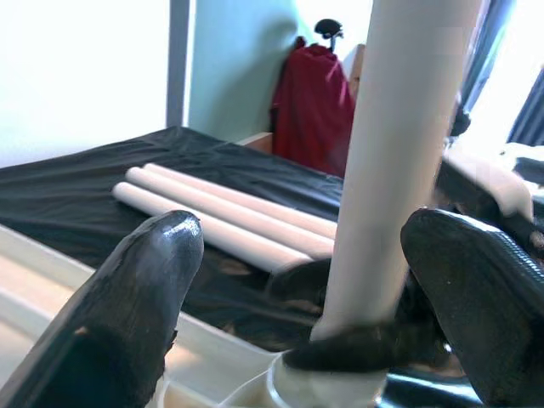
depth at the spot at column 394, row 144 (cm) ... 12.7
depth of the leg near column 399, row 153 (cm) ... 12.8
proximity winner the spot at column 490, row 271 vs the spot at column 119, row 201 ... spot at column 490, row 271
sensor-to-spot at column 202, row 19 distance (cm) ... 93.0
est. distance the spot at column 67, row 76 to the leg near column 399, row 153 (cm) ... 70.8
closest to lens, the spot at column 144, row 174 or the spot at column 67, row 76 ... spot at column 144, row 174
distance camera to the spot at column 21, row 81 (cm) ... 56.3
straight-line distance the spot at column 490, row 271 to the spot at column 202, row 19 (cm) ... 103.4
